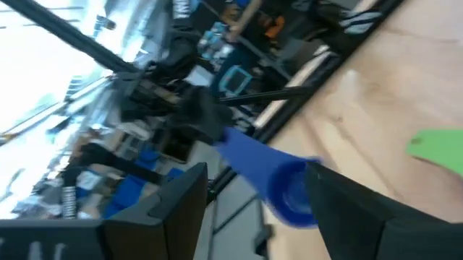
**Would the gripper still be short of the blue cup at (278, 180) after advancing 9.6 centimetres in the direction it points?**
no

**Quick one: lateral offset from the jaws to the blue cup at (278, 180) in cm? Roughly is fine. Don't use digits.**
right by two centimetres

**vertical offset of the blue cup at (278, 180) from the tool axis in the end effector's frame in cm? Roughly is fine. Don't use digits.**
down by three centimetres

